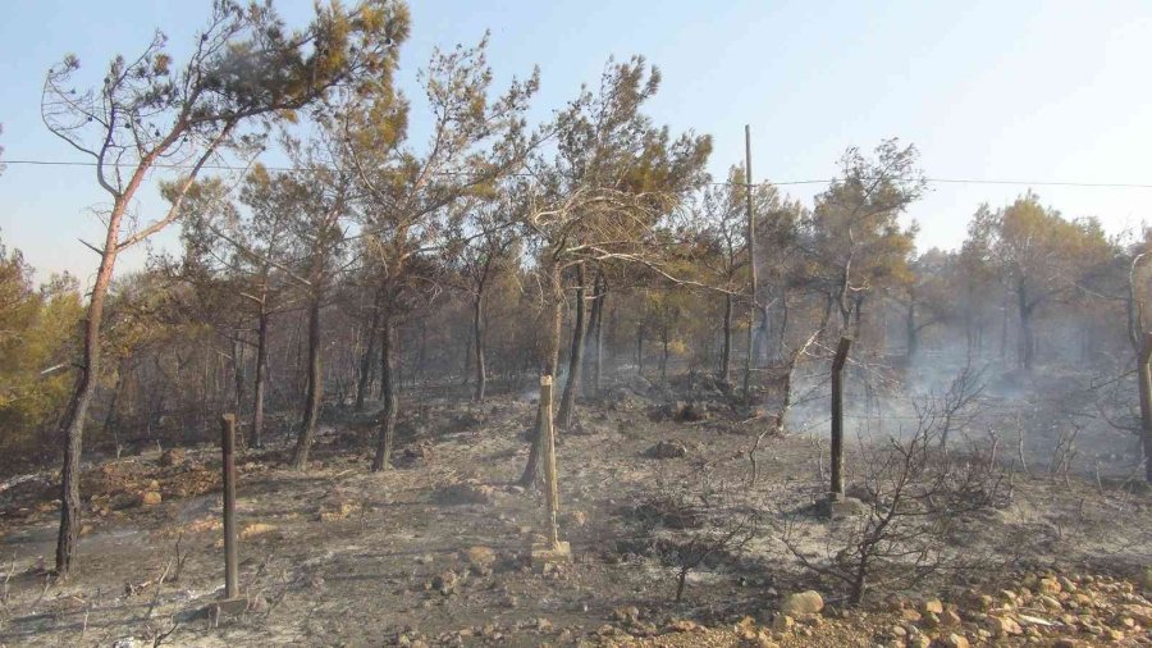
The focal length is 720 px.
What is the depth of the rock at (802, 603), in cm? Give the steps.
Opposite edges: (779, 606), (824, 601)
Actual span ~ 36.5 cm
Apparent span = sqrt((824 - 779)**2 + (606 - 601)**2) = 45 px
Depth = focal length * actual span / apparent span = 720 * 36.5 / 45 = 584.0 cm
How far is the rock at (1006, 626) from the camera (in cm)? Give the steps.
Opposite edges: (989, 626), (1021, 626)
Actual span ~ 24.1 cm
Apparent span = 1021 - 989 = 32 px
Depth = focal length * actual span / apparent span = 720 * 24.1 / 32 = 542.2 cm
